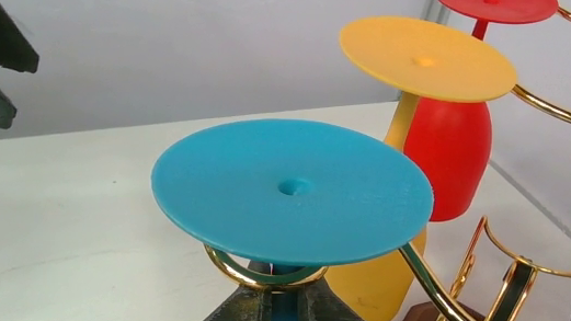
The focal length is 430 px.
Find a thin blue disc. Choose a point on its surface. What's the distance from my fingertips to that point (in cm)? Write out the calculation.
Where the fingertips would meet: at (286, 262), depth ≈ 14.9 cm
Thin blue disc: at (277, 192), depth ≈ 11.4 cm
Ahead = object depth − fingertip depth = 11.4 − 14.9 = -3.5 cm
Right of the fingertips ≈ -0.2 cm
Down from the fingertips ≈ -2.3 cm
Total distance = √(ahead² + right² + down²) = √((-3.5)² + (-0.2)² + (-2.3)²) = 4.2 cm
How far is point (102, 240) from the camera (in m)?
0.434
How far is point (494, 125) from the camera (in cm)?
64.6
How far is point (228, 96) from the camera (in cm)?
68.2
